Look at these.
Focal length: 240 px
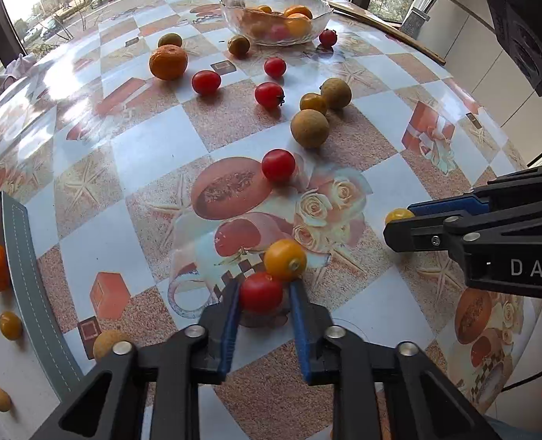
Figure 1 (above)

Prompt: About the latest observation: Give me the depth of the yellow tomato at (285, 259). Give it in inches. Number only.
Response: 4.5

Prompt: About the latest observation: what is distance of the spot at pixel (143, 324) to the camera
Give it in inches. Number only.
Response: 4.5

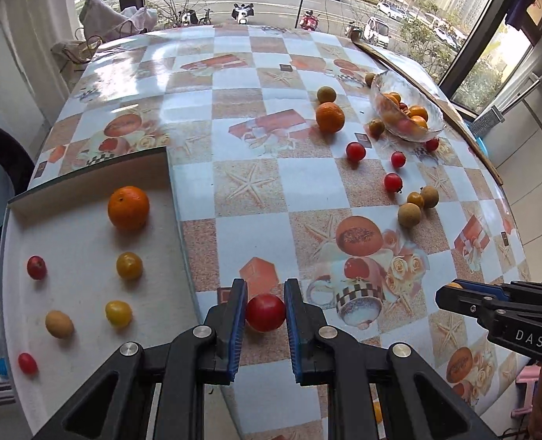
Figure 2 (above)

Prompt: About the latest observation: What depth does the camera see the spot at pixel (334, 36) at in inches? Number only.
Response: 16.2

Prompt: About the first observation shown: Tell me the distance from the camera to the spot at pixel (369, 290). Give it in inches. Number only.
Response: 5.1

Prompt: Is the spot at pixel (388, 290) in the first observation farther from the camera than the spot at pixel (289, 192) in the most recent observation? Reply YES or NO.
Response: NO

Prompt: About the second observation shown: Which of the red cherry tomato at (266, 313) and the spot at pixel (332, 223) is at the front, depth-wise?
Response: red cherry tomato at (266, 313)

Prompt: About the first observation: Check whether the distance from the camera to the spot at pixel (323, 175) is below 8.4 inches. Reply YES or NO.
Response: YES

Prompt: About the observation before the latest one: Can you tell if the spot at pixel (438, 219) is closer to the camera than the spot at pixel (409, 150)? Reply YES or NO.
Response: YES

